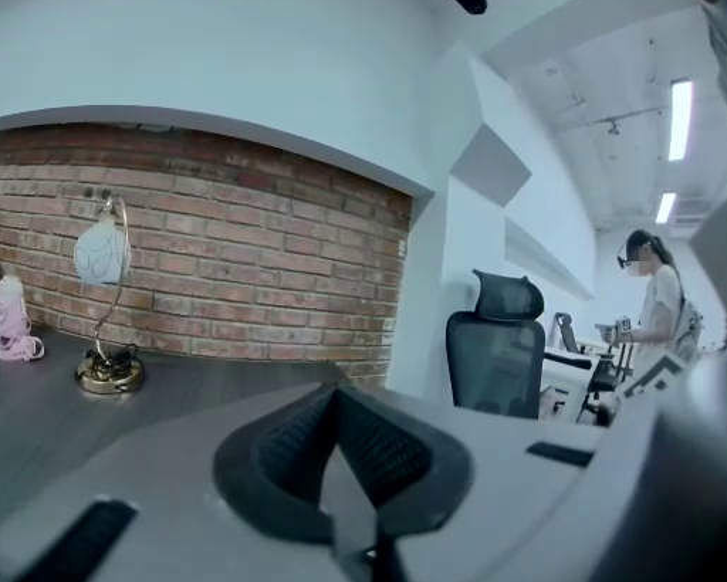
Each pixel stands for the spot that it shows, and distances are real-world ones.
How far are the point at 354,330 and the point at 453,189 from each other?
617 millimetres

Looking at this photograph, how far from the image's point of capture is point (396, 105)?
0.618 meters

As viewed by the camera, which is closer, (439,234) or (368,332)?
(439,234)

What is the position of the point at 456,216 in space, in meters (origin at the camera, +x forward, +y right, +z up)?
(0.710, 0.332, 0.258)

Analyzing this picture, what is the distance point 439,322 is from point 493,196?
0.599 meters

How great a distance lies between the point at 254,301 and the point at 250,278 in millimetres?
70

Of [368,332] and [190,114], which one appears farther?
[368,332]

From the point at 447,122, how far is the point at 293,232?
27.98 inches

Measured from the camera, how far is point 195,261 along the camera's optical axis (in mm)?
495

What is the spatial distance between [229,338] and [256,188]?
46.7cm

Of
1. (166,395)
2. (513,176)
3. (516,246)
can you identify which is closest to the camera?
(166,395)

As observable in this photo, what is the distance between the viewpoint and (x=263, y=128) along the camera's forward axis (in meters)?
0.434

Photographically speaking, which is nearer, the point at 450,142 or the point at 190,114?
the point at 190,114

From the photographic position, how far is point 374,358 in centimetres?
82.8

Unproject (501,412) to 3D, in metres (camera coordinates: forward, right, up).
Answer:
(0.640, 0.485, -0.420)

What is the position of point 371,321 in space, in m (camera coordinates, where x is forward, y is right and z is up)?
(0.804, 0.030, -0.115)

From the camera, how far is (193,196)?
469 mm

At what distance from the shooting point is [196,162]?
45.5 cm

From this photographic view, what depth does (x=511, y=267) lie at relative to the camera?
1351 mm

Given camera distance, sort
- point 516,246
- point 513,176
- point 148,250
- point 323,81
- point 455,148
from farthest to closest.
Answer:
point 516,246
point 513,176
point 455,148
point 323,81
point 148,250

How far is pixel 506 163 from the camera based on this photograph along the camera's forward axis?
67.9cm

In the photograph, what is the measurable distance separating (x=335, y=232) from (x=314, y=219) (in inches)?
3.32

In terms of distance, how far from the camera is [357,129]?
55.3 cm
